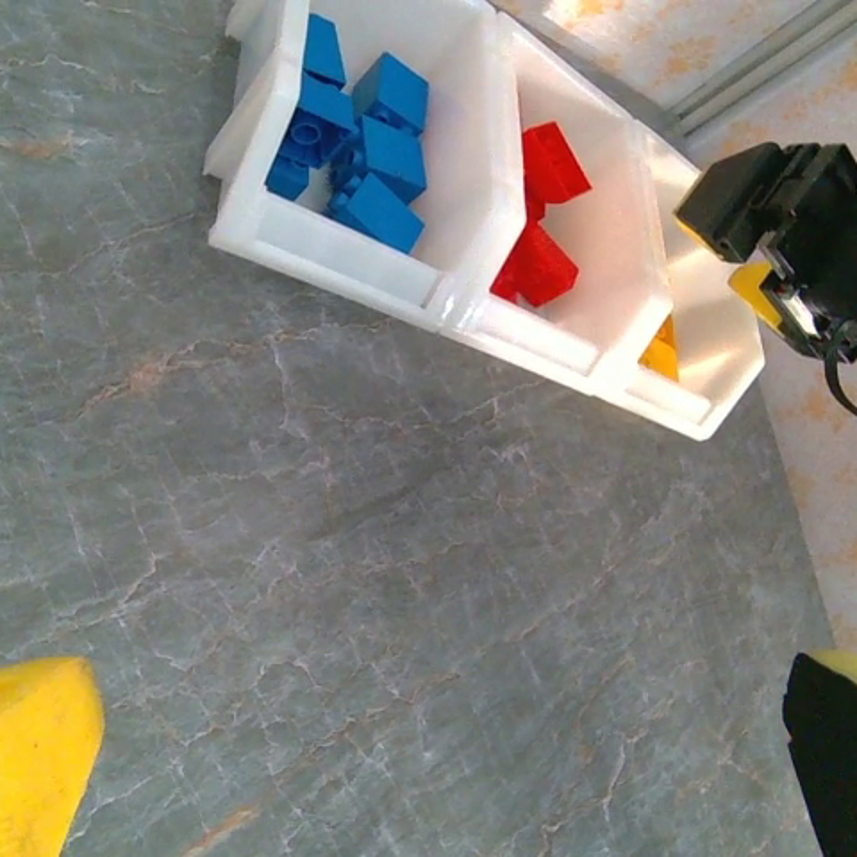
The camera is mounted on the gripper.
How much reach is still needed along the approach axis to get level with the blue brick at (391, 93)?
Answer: 34.5 centimeters forward.
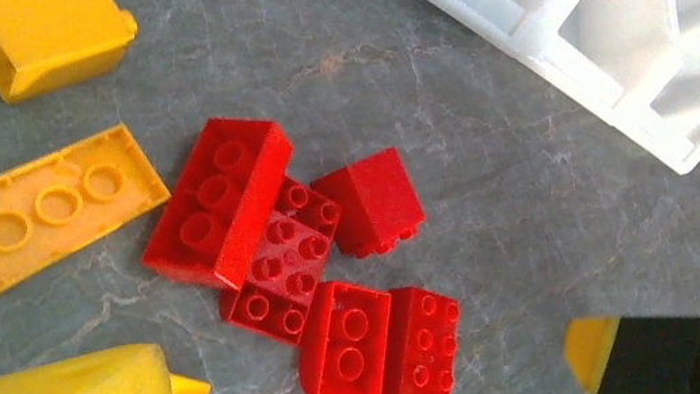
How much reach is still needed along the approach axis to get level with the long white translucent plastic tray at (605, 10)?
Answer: 40.8 centimeters forward.
